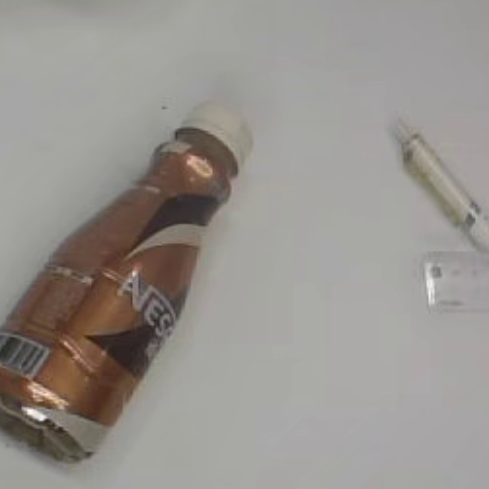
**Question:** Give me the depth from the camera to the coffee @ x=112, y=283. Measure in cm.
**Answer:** about 36.7 cm

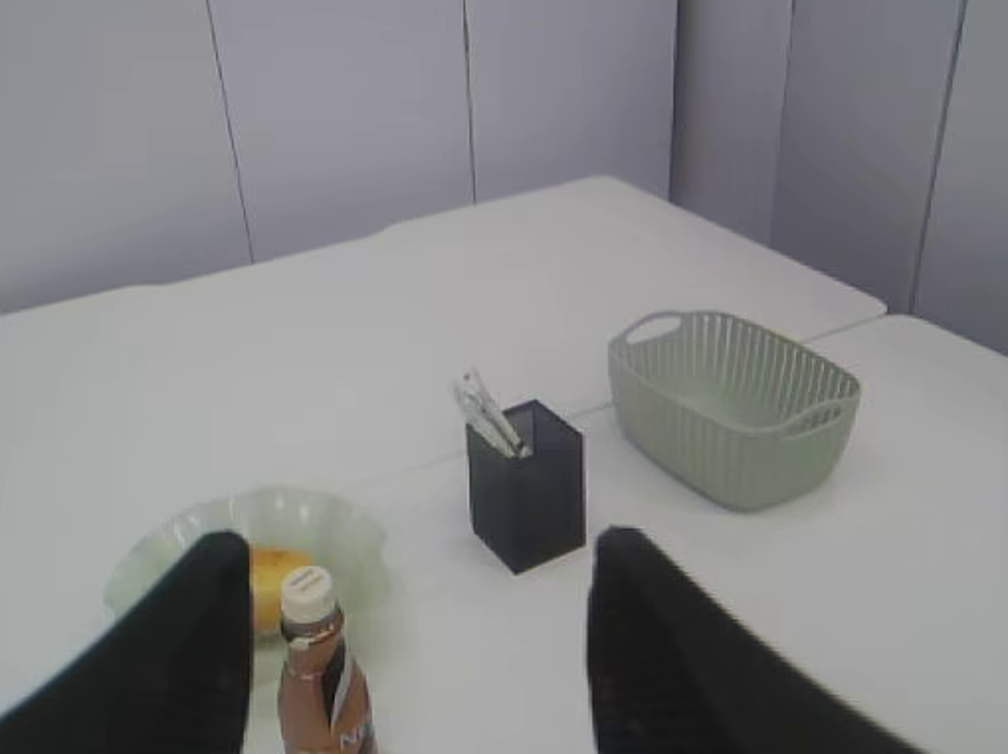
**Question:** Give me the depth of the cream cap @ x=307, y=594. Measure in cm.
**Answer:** about 54.3 cm

